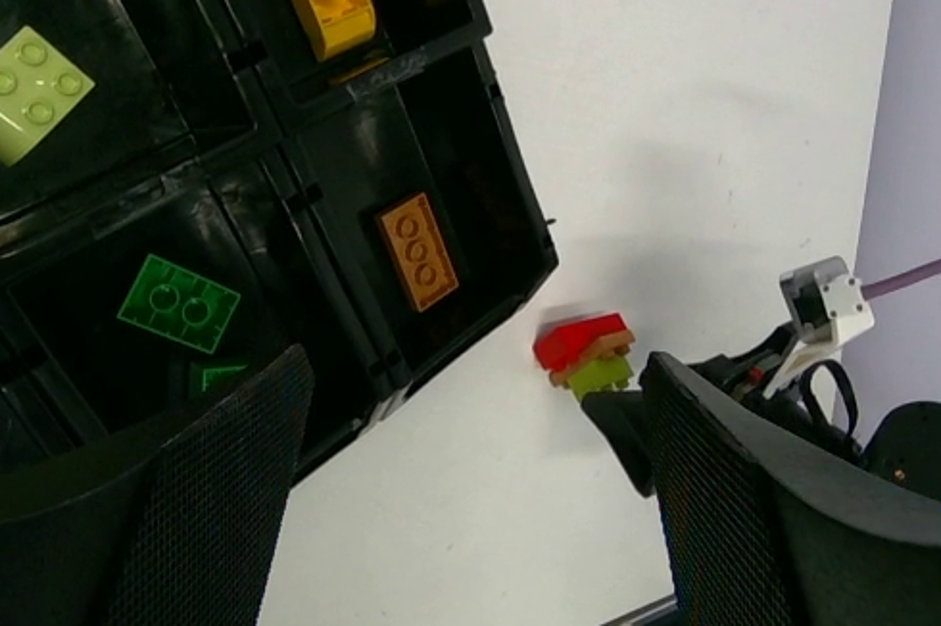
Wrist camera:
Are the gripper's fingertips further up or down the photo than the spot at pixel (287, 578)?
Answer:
In the photo, the gripper's fingertips appear further up.
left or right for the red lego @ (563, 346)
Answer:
Right for the red lego @ (563, 346).
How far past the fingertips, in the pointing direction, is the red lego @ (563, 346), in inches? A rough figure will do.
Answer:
Around 8 inches forward.
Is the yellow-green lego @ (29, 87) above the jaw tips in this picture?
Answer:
Yes.
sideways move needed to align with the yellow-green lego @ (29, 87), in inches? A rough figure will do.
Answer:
Around 7 inches to the left.
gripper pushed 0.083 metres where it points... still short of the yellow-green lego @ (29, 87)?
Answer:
Yes.
